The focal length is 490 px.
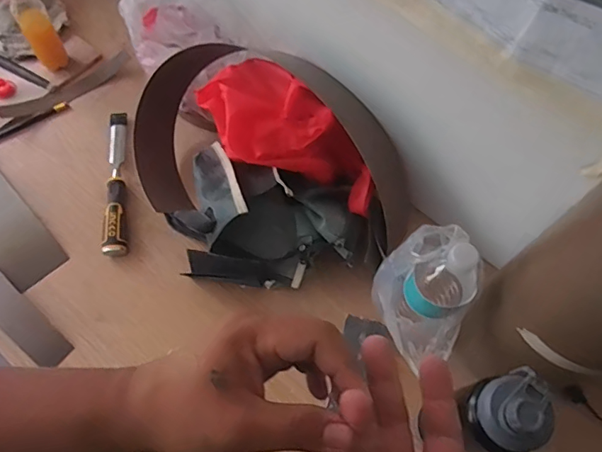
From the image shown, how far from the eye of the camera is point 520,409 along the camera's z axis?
1.450 feet

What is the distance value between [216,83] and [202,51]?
117 mm

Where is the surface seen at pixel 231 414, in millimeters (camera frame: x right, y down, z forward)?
(-34, 92, 238)

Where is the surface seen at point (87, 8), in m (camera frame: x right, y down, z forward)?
(-0.425, -0.432, 0.967)

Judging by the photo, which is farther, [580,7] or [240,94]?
[240,94]

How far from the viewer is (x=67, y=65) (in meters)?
0.900

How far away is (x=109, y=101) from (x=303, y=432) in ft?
2.606

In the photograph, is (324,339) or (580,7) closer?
(324,339)

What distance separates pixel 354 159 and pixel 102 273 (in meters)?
0.428

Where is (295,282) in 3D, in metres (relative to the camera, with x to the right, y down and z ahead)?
(-0.008, 0.085, 0.732)

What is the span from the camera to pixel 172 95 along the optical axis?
2.644ft

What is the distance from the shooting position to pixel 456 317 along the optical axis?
60.3cm

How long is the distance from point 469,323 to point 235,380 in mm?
517

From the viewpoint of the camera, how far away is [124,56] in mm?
907

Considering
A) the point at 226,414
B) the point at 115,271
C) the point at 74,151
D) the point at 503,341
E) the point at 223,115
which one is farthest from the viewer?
the point at 74,151

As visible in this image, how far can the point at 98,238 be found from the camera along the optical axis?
2.481ft

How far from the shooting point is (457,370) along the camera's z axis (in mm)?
701

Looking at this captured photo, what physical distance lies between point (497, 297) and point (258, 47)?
536 millimetres

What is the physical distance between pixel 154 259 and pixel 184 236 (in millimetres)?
59

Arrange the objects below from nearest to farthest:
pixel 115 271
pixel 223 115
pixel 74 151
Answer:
pixel 223 115, pixel 115 271, pixel 74 151

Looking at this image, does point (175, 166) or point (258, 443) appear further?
point (175, 166)

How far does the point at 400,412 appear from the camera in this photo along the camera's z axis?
28.8 cm

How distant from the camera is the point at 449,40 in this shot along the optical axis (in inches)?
21.37
